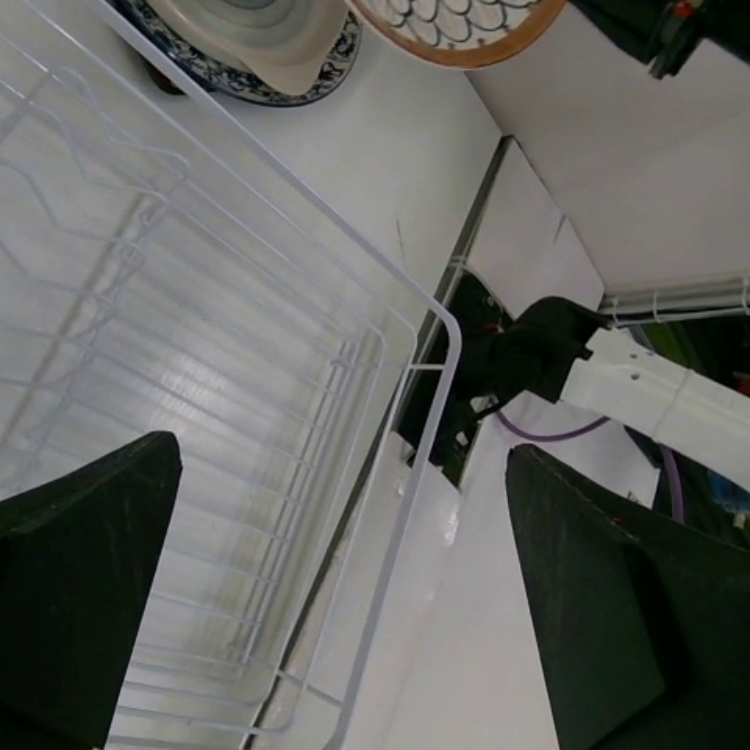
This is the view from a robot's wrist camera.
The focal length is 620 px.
The rack at x=94, y=274 never gets reached by a sideways scan starting at the image centre if the scan goes which way, left or right?
Answer:
Right.
If someone accidentally deleted half the image and the part of the rack at x=94, y=274 vanished, which half went, left or right?
Answer:
Left.
